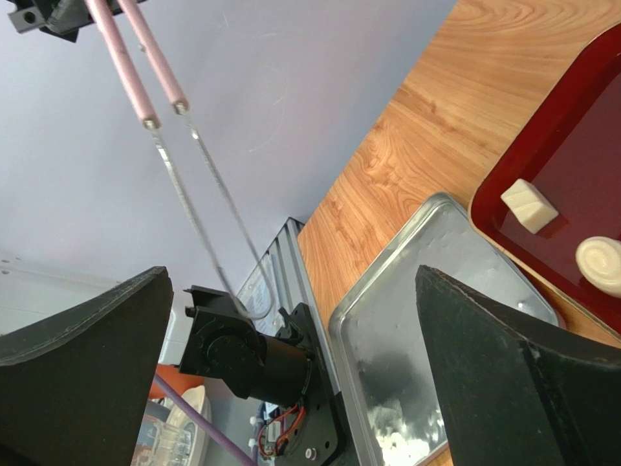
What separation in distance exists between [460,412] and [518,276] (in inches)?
8.04

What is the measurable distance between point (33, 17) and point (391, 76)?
0.485 meters

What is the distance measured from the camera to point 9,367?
66mm

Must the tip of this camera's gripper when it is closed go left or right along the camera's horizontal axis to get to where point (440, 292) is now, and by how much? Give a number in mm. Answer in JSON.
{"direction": "right", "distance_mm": 46}

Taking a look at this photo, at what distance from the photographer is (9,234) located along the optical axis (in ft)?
2.068

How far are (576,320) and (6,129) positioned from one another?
679 mm

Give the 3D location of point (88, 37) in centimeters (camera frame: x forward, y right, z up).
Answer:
(51.7, -28.5, 25.1)

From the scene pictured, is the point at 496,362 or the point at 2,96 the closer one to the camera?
the point at 496,362

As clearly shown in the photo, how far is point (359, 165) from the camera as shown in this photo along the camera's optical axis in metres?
0.567

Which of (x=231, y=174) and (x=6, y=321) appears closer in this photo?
(x=6, y=321)

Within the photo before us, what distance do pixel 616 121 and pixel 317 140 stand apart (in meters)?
0.418

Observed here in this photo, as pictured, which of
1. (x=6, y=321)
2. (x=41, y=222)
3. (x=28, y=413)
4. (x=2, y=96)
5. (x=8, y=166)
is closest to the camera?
(x=28, y=413)

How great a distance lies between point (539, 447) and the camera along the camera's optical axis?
7.7 centimetres

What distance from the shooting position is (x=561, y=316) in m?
0.250

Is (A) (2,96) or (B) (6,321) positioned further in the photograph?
(A) (2,96)

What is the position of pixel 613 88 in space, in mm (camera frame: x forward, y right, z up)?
(284, 202, 97)

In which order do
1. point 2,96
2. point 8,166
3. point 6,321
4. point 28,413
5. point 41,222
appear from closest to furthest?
point 28,413 < point 6,321 < point 2,96 < point 8,166 < point 41,222

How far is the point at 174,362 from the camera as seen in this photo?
1.190 ft

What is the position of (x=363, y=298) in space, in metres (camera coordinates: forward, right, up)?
(0.428, 0.054, -0.067)

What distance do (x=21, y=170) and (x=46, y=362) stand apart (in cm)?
64.0

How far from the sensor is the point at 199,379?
2.297 feet

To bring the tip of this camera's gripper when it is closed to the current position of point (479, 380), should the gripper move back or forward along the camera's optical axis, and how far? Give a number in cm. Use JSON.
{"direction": "back", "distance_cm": 5.0}

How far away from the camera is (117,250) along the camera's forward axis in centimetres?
67.7

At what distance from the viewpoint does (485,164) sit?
0.362 metres

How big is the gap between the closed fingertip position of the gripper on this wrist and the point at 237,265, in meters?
0.599

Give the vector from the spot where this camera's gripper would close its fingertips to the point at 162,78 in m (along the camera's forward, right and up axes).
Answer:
(0.009, -0.050, 0.076)

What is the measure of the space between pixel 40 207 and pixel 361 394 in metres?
0.550
